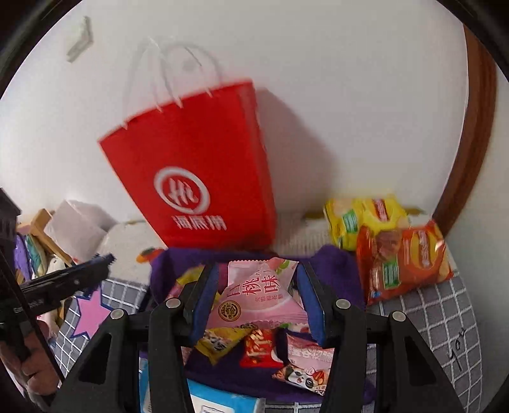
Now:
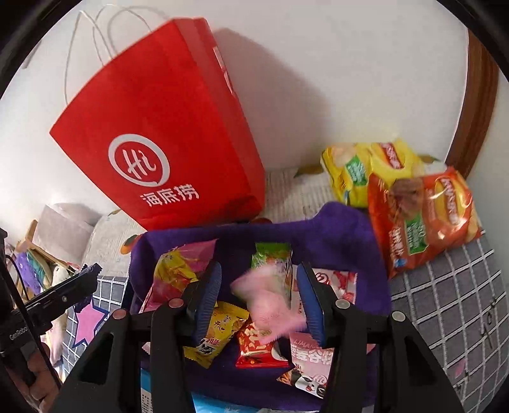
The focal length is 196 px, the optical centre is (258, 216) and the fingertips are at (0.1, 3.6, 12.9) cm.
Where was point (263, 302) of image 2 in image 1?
[268, 313]
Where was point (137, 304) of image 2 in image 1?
[152, 307]
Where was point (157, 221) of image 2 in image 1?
[181, 241]
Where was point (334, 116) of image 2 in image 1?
[339, 173]
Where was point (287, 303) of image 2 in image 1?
[287, 315]
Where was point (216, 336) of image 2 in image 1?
[230, 337]
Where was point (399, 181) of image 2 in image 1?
[382, 232]
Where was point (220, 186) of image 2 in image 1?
[245, 223]
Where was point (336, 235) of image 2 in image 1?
[329, 270]
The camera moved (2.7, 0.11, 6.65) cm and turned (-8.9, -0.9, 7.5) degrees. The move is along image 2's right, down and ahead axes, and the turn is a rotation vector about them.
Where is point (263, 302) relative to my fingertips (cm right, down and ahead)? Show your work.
Same point in image 1: (268, 313)
Lens distortion: too large to triangulate
Depth ≈ 18.2 cm
Right of the camera ≈ 0.5 cm
Down from the camera ≈ 8.5 cm
Offset = (right, down, depth) − fingertips = (0.5, 8.5, 18.2) − (0.1, 3.6, 12.9) = (0.4, 4.9, 5.3) cm
Is that point where the fingertips would close? no
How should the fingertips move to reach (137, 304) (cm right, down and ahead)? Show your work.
Same point in image 1: (152, 307)
Lens distortion: too large to triangulate
Depth ≈ 23.1 cm
Right of the camera ≈ -18.1 cm
Down from the camera ≈ 13.2 cm
Offset = (right, down, depth) − fingertips = (-18.1, 13.2, 23.1) − (0.1, 3.6, 12.9) = (-18.2, 9.6, 10.2) cm
Is that point where the fingertips would close? no
